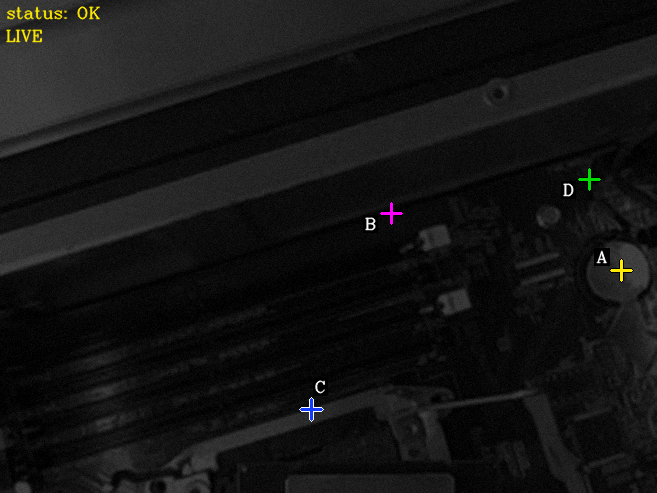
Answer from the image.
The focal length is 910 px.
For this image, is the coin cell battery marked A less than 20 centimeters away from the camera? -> no
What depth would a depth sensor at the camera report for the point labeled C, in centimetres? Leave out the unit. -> 28.9
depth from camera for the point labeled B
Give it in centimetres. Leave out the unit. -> 29.4
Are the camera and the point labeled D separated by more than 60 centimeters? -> no
